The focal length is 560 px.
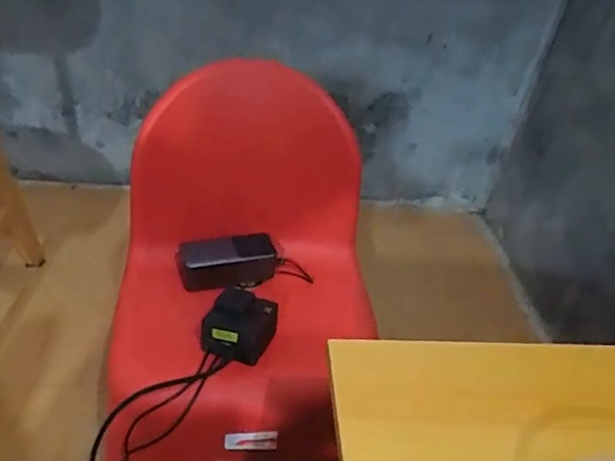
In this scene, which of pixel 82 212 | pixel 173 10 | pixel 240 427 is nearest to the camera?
pixel 240 427

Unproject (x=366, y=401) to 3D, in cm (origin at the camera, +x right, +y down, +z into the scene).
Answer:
(4.4, 12.7, 41.4)

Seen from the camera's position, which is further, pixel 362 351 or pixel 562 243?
pixel 562 243

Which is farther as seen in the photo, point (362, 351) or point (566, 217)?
point (566, 217)

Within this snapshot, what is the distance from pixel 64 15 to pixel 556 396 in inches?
44.00

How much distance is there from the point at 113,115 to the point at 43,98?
0.158 m

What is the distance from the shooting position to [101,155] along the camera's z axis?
1401 mm

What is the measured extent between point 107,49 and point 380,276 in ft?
2.617

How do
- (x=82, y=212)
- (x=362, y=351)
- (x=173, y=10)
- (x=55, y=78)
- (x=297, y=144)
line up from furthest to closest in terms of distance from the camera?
(x=82, y=212)
(x=55, y=78)
(x=173, y=10)
(x=297, y=144)
(x=362, y=351)

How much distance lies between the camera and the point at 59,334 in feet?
3.574

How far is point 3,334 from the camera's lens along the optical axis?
3.579 feet

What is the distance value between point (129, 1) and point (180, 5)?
160 mm

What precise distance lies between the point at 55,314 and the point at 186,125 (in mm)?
586

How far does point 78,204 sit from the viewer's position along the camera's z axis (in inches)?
52.66

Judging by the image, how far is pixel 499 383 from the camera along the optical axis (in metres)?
0.438

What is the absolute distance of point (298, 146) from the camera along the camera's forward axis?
0.755 meters

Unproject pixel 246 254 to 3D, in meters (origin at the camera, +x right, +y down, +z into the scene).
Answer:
(-0.084, 0.032, 0.768)

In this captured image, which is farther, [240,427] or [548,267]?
[548,267]

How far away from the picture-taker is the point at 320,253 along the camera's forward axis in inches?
32.85

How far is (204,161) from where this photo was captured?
0.806m

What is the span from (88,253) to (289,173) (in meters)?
0.644

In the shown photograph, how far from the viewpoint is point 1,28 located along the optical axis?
1.186 metres

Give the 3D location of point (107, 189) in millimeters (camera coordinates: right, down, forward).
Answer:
(-504, -104, 1407)
